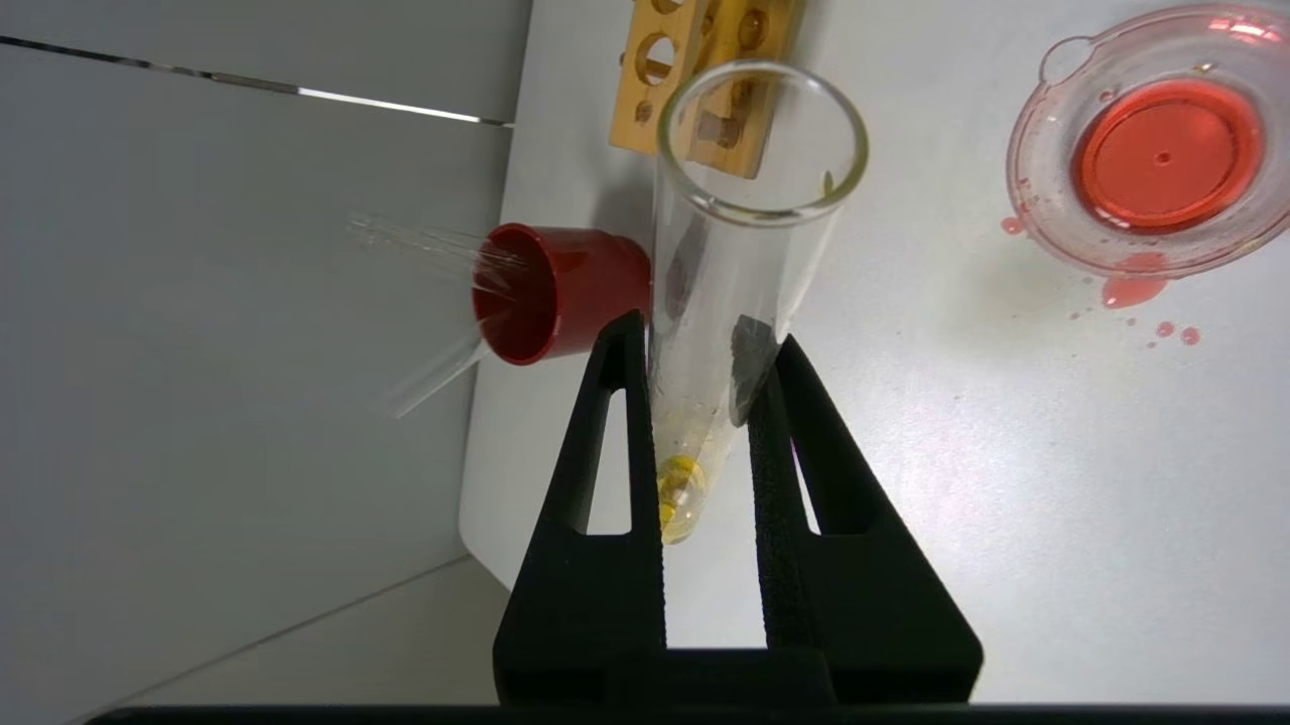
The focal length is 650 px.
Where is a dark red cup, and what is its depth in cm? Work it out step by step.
Pixel: (561, 278)
Edges: (557, 355), (565, 228)
Apparent span = sqrt((565 - 557)^2 + (355 - 228)^2) = 127 px
Physical span: about 7.4 cm
Distance = focal length * physical span / apparent span = 650 * 7.4 / 127 = 37.9 cm
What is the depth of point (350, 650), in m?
0.593
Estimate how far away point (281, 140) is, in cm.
39.0
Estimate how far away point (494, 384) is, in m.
0.552
